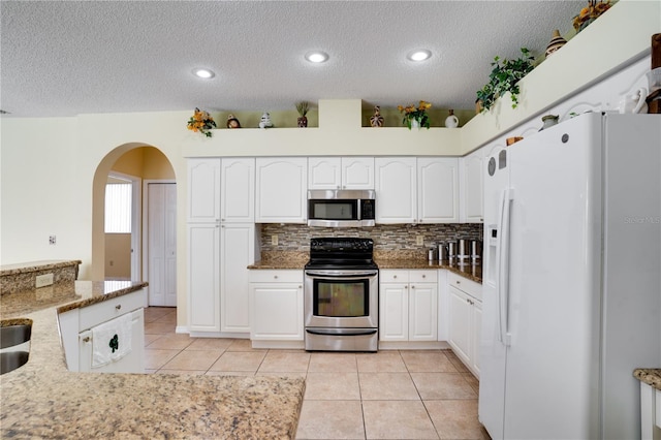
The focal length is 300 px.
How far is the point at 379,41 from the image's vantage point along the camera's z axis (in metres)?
2.19

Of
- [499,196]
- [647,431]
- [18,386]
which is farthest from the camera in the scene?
[499,196]

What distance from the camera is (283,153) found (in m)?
3.33

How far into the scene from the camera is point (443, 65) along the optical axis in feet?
8.28

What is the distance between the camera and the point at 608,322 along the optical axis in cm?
113

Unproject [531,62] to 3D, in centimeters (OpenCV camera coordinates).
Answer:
(166, -130, 246)

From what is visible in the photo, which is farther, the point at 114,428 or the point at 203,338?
the point at 203,338

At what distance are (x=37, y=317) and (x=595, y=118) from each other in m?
2.49

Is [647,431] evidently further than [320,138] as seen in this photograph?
No

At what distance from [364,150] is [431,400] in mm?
2397

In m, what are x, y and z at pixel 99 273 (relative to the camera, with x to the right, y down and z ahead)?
(-2.93, 0.67, 3.79)

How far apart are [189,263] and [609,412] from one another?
349 centimetres

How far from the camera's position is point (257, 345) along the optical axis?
3.21m

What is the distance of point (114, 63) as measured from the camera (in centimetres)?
251

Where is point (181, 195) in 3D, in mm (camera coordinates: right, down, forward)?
(-1803, -293, 3609)

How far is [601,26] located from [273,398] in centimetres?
222

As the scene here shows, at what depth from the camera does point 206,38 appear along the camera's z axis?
2172 millimetres

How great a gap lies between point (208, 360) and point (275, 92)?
276 cm

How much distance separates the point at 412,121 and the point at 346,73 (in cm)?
100

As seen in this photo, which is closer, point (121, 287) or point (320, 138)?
point (121, 287)

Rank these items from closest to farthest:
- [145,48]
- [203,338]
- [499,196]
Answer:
1. [499,196]
2. [145,48]
3. [203,338]

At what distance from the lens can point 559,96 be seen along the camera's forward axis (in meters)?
1.82

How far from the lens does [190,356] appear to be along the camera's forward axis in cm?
300
